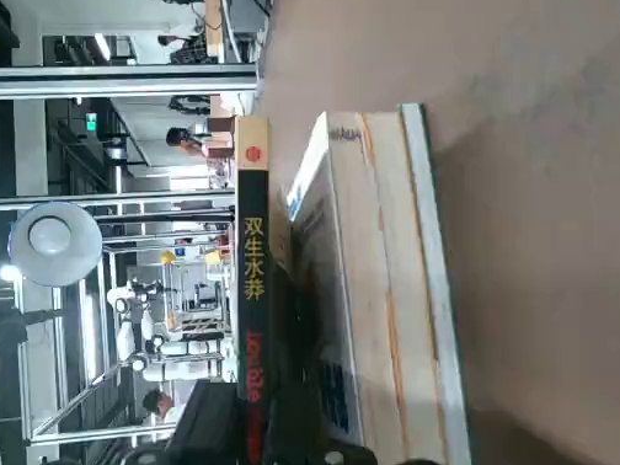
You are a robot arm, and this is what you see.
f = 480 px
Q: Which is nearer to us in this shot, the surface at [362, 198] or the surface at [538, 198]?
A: surface at [538, 198]
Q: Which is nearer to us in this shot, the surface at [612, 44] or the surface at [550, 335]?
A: surface at [612, 44]
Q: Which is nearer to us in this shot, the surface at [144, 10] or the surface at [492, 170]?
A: surface at [492, 170]
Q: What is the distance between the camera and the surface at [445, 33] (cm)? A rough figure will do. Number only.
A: 20
